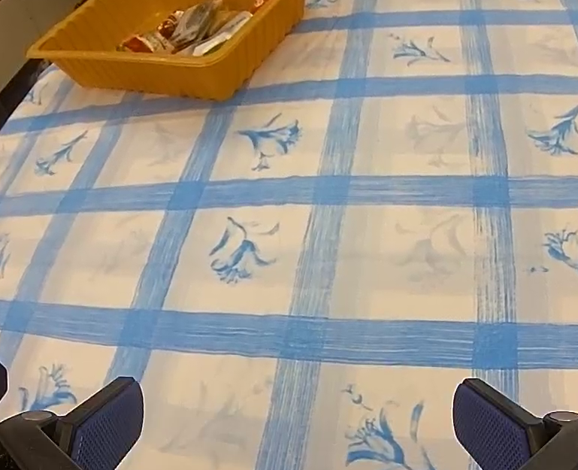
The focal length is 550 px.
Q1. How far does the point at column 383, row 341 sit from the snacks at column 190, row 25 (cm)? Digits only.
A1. 40.5

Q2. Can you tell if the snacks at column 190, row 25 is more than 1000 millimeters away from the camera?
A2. no

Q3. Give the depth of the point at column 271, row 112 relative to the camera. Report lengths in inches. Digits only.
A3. 18.5

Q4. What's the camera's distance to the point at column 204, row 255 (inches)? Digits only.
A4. 15.1

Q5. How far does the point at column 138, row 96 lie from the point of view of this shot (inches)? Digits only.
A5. 21.4

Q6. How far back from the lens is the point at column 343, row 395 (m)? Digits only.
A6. 0.296

